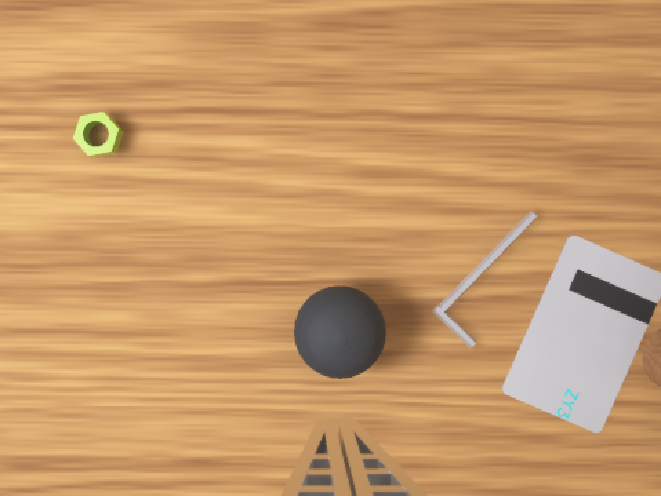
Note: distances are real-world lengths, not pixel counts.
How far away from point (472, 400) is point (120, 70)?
23.8cm

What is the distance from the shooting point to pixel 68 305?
13.85 inches

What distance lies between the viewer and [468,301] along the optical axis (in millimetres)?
360

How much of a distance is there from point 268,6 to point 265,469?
22.9cm

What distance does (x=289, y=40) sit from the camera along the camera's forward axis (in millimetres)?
350

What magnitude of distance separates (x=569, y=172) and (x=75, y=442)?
27.8cm

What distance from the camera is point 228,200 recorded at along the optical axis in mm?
353

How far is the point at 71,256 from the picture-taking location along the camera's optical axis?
1.151 feet

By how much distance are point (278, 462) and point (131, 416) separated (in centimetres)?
7.6

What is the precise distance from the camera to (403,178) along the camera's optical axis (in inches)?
14.02

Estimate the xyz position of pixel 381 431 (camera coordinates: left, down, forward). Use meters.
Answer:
(-0.025, 0.091, 0.361)

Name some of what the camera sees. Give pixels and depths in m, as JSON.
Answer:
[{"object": "nut", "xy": [86, 128], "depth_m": 0.342}, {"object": "card", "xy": [584, 334], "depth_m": 0.363}, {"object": "hex key", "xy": [475, 276], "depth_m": 0.355}, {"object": "ball", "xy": [340, 332], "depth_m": 0.315}]

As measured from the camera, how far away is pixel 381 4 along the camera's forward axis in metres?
0.352

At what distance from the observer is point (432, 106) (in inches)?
13.98

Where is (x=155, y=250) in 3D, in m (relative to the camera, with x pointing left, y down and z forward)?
(0.086, 0.001, 0.352)
